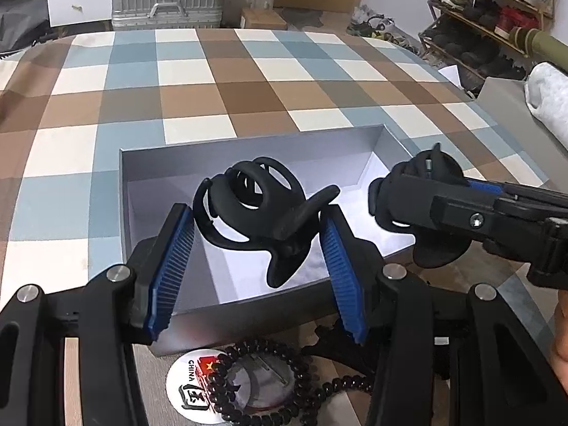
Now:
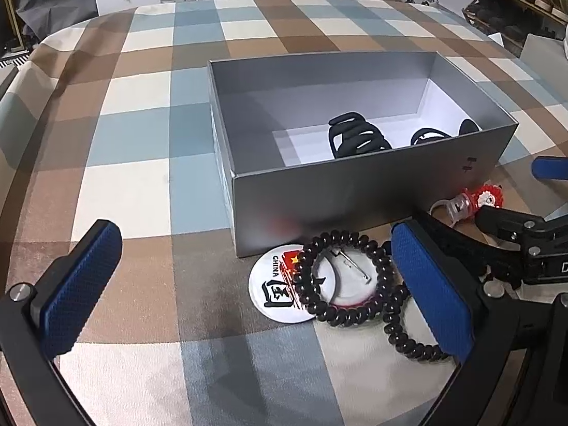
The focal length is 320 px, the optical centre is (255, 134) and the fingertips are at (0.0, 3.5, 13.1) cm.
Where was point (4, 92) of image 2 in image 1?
out of view
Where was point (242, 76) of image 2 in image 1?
[157, 160]
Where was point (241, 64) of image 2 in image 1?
[154, 152]
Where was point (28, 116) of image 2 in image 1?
out of view
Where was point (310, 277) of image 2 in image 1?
[224, 388]
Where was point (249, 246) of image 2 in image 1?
[166, 348]
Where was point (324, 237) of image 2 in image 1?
[239, 347]
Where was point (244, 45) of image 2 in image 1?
[178, 93]
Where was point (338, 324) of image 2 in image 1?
out of view
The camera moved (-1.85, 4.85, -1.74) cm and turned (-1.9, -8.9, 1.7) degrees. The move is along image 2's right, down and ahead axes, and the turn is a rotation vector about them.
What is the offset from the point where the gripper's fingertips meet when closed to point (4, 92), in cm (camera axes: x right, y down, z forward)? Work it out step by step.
Match in image 1: out of view, so can't triangulate
Estimated depth ≈ 21.3 cm
Right of the camera ≈ -21.8 cm
Down from the camera ≈ -3.6 cm
From the fingertips = (right, down, depth) − fingertips = (-21.8, -3.6, 21.3) − (0.0, 3.5, 13.1) = (-21.8, -7.1, 8.2) cm
Would closing now pinch that exact spot? no
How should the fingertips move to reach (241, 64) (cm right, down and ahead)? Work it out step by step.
Match in image 1: (154, 152)
Lens distortion: small
Without the rotation = (154, 152) rotated by (1.9, 8.9, -1.7) degrees = (207, 143)
Parallax in y = 143 − 64 = 79 px
Pixels from centre = 143 − 134 = 9 px
Depth = (focal length × move down − pixels from centre × move ahead) / parallax = (320 × 4.85 − 9 × (-1.74)) / 79 = (1552 − (-15.66)) / 79 = 1567.66 / 79 = 19.8 cm
Right of the camera = (x − centre x) × depth / focal length = (241 − 255) × 19.8 / 320 = -0.9 cm
Down from the camera = (y − centre y) × depth / focal length = (64 − 134) × 19.8 / 320 = -4.3 cm
From the fingertips = (right, down, depth) − fingertips = (-0.9, -4.3, 19.8) − (0.0, 3.5, 13.1) = (-0.9, -7.8, 6.7) cm
Would closing now pinch that exact spot? no
